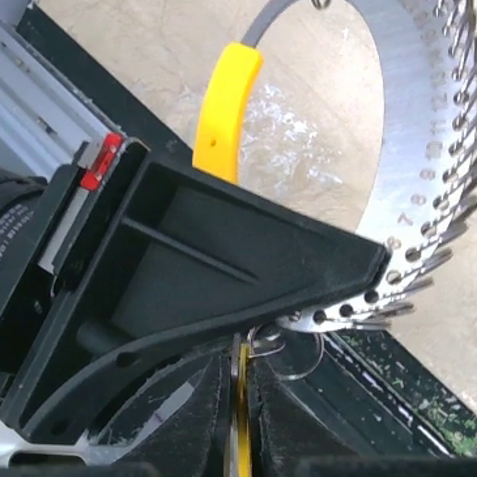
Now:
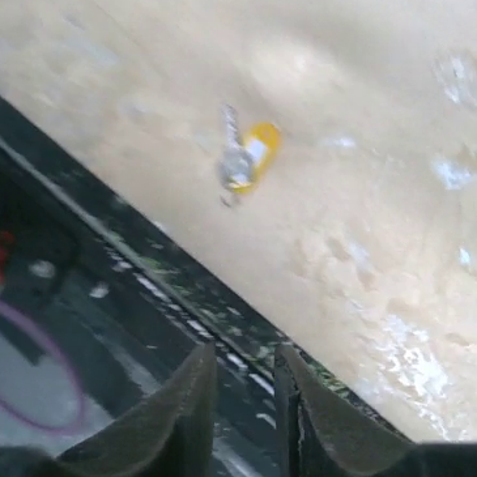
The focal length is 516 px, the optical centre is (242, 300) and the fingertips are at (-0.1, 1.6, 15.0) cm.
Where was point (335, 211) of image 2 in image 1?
out of view
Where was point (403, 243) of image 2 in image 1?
out of view
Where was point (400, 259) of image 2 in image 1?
out of view
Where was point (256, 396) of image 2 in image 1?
[421, 445]
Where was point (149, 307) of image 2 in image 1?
[326, 358]
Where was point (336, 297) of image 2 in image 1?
out of view
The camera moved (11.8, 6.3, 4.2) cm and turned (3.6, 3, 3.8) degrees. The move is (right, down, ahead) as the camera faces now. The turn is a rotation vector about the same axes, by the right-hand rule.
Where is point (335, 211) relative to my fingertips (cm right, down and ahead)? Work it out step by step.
In image 1: out of view, so can't triangulate
Depth ≈ 32.2 cm
Right of the camera = (x − centre x) × depth ÷ focal length = (335 − 242) × 32.2 ÷ 516 = 5.8 cm
Down from the camera = (y − centre y) × depth ÷ focal length = (211 − 300) × 32.2 ÷ 516 = -5.6 cm
From the fingertips = (right, down, depth) − fingertips = (5.8, -5.6, 32.2) − (-0.1, 1.6, 15.0) = (5.9, -7.2, 17.2) cm
Between the fingers? no
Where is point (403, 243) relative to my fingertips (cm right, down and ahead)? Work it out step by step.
In image 1: out of view, so can't triangulate
Depth ≈ 30.9 cm
Right of the camera = (x − centre x) × depth ÷ focal length = (403 − 242) × 30.9 ÷ 516 = 9.6 cm
Down from the camera = (y − centre y) × depth ÷ focal length = (243 − 300) × 30.9 ÷ 516 = -3.4 cm
From the fingertips = (right, down, depth) − fingertips = (9.6, -3.4, 30.9) − (-0.1, 1.6, 15.0) = (9.7, -5.0, 15.9) cm
Between the fingers? no
